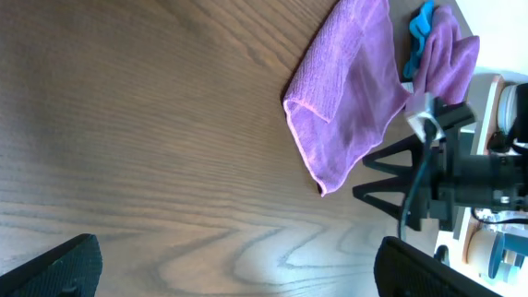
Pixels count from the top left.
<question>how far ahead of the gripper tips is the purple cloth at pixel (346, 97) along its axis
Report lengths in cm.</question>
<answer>35.4 cm along the approach axis.</answer>
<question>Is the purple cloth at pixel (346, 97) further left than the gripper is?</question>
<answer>nope</answer>
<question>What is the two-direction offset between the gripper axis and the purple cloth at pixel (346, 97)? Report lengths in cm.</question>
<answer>Go 16.4 cm to the right and 5.9 cm down.</answer>
